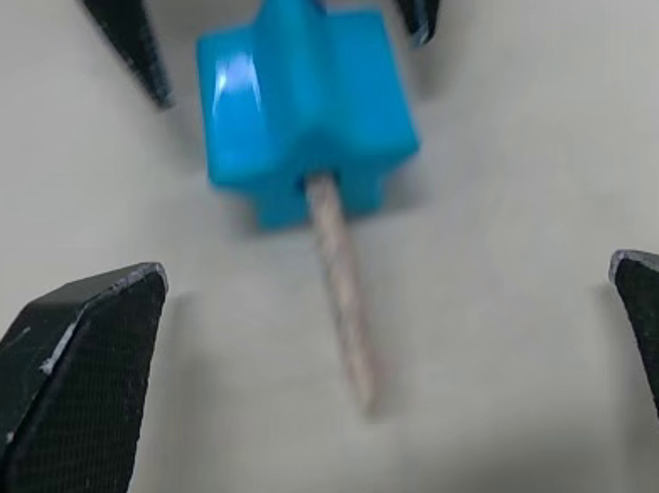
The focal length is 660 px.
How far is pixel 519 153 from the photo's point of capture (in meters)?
0.122

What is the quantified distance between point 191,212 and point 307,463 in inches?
1.95

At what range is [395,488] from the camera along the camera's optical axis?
0.101 m

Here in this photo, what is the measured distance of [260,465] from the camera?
0.103 metres

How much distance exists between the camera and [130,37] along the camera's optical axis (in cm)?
10.5

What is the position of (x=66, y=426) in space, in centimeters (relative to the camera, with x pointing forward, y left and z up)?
(6.6, 2.6, -1.8)

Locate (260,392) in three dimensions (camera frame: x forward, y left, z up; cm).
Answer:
(10.8, 1.1, -2.4)

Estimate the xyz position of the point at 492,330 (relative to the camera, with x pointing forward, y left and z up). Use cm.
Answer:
(11.0, -2.7, -1.4)

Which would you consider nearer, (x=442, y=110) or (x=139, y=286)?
(x=139, y=286)

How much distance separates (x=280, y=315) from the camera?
0.371 feet

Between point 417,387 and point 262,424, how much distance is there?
0.083ft

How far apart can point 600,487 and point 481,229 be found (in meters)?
0.045

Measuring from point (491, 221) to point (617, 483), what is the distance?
46mm

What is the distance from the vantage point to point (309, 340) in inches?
4.37

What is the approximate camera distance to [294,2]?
11.1cm

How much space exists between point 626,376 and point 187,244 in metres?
0.077

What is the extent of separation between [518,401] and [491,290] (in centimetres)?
1.9

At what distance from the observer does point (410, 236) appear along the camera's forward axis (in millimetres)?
117

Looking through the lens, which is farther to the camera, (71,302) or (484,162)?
(484,162)

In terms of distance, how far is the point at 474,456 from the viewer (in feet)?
0.335
